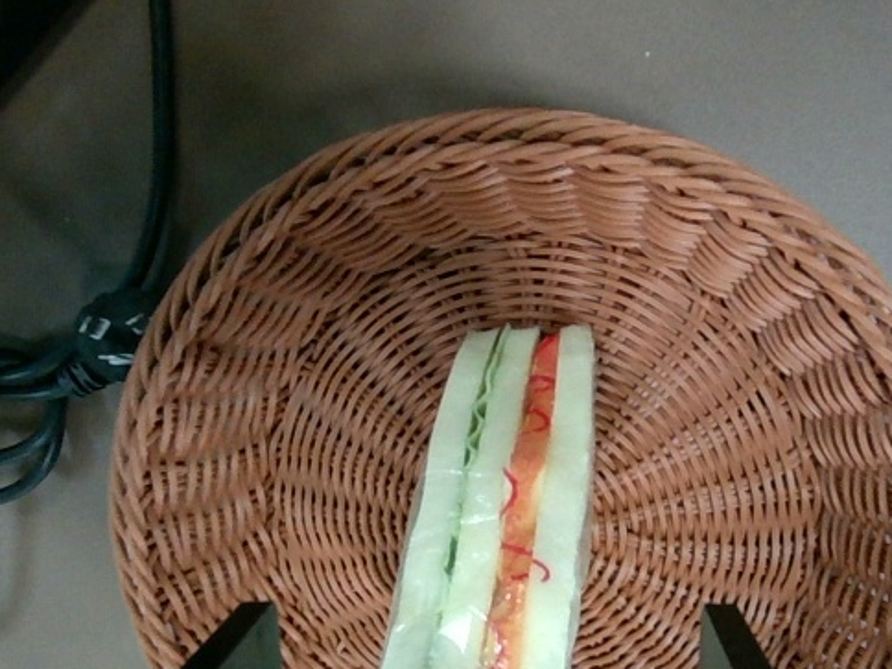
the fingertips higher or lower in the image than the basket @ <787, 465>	lower
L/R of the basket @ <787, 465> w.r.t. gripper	right
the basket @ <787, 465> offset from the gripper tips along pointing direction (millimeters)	99
